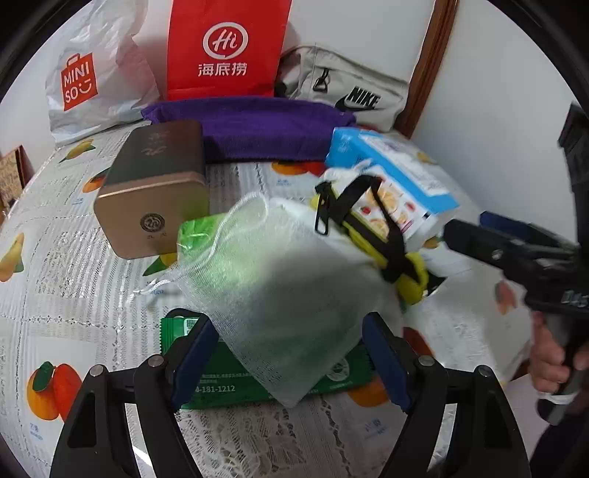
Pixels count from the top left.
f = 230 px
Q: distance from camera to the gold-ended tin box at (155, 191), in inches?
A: 4.5 in
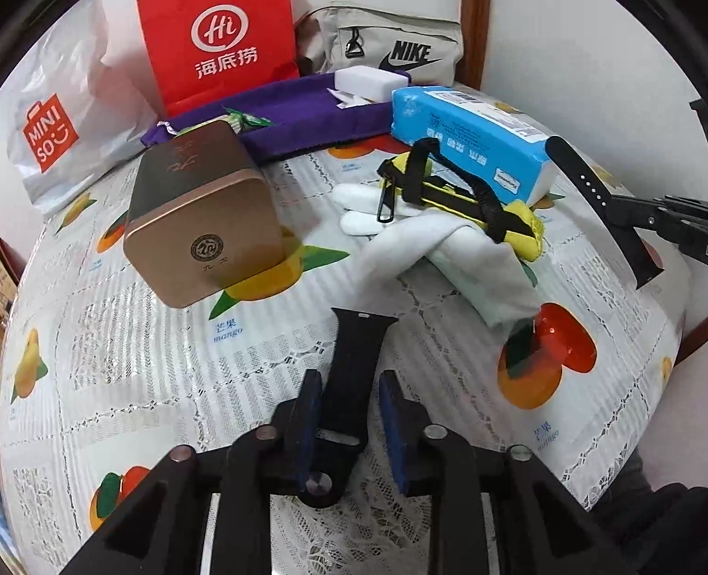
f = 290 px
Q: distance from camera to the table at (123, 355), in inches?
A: 5.0 in
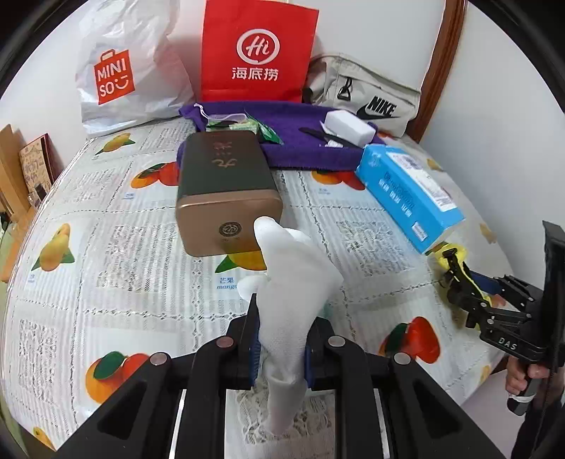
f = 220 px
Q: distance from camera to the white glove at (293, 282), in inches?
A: 4.4 in
